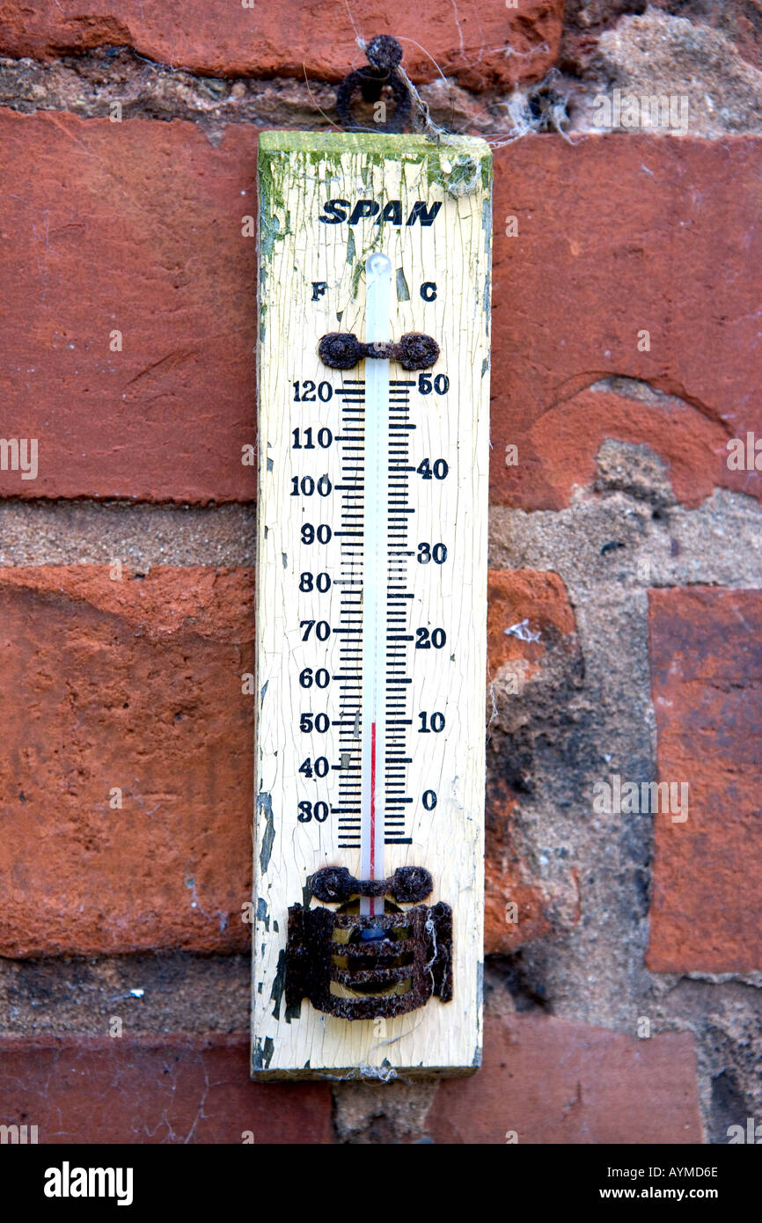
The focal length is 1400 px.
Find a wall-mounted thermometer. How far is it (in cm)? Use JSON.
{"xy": [370, 602], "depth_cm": 25.5}
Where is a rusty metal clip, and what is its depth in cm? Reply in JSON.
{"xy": [369, 948], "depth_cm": 24.9}
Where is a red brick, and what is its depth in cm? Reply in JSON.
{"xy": [571, 1088], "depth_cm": 26.8}
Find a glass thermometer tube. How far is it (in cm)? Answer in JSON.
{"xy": [375, 582], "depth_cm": 25.5}
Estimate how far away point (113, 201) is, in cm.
25.9
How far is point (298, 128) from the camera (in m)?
0.263
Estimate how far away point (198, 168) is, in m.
0.260
